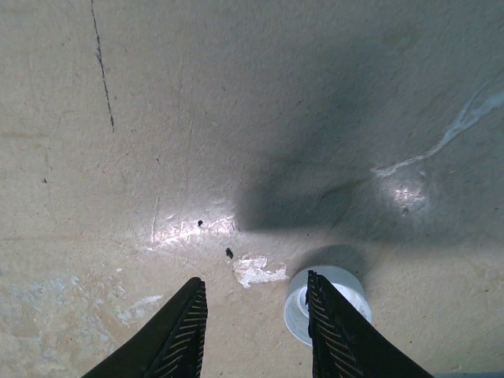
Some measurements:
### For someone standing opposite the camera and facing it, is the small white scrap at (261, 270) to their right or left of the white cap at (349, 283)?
right

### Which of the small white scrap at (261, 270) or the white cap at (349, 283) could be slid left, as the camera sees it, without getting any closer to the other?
the small white scrap

